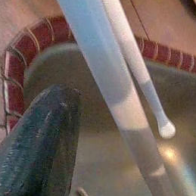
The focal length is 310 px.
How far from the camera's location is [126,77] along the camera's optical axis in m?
0.076

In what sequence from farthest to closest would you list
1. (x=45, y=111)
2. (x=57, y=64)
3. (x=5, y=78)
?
1. (x=57, y=64)
2. (x=5, y=78)
3. (x=45, y=111)

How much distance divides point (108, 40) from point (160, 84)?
0.251 metres

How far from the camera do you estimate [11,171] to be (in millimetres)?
63

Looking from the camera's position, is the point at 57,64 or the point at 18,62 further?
the point at 57,64

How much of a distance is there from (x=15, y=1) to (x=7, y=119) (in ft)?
0.285

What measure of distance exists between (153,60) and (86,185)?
0.480ft

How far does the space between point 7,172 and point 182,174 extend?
35.8 cm

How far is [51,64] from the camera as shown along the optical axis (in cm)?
21.8

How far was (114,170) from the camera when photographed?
0.354m

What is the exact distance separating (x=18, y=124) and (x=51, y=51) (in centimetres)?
13.5

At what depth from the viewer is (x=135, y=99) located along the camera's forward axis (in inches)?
3.21

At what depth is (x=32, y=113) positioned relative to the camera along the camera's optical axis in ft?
0.263

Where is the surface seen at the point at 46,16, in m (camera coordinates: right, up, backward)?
(-0.034, 0.054, -0.201)

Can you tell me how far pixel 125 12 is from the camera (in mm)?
275

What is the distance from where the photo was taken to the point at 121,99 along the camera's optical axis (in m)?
0.077

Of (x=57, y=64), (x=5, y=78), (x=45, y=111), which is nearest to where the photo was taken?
(x=45, y=111)

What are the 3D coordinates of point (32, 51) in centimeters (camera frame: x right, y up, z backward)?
(-3.8, 2.7, -18.0)

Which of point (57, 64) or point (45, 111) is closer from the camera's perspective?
point (45, 111)

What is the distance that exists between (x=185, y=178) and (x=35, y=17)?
11.40 inches

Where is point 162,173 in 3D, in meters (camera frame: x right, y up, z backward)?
(0.023, -0.026, -0.108)

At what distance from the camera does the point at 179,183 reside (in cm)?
38.6
